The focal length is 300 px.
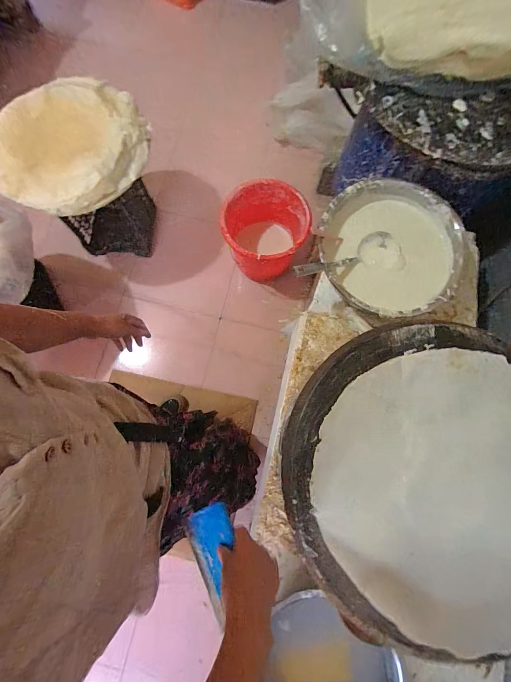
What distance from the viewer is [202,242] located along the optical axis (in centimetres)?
198.7

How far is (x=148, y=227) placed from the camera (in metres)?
1.52

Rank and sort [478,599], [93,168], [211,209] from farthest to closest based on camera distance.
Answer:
[211,209]
[93,168]
[478,599]

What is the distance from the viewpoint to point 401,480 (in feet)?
1.67

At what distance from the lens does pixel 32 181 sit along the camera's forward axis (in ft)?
3.38

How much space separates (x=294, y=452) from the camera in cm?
52.3

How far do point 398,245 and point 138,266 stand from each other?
1.23 meters

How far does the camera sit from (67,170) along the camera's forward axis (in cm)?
106.2

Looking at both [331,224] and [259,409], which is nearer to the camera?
[331,224]

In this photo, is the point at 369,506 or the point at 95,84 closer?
the point at 369,506

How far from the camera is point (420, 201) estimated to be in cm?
85.3

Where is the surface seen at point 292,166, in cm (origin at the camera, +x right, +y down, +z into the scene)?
(21.3, -98.5, 177.7)

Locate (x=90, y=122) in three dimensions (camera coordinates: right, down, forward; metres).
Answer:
(-0.594, -0.779, 1.120)

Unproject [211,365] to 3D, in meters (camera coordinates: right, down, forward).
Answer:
(-0.219, 0.132, 1.509)

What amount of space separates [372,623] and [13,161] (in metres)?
1.55

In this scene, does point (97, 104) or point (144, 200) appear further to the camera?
point (144, 200)

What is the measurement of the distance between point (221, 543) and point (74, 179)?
46.54 inches

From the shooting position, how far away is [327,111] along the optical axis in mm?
1519

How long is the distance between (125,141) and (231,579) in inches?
51.91

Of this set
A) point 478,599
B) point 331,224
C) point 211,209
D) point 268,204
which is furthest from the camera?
point 211,209

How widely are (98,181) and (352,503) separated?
1204 millimetres

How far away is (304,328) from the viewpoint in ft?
2.89

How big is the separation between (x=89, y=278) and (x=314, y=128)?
1367 mm
